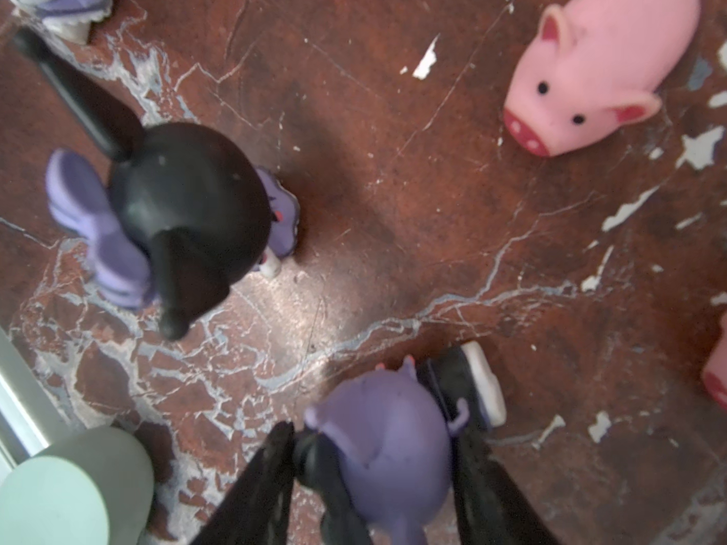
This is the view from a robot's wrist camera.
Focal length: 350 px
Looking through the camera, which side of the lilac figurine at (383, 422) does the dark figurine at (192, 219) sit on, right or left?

Left.

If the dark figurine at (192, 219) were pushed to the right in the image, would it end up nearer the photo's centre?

Yes.

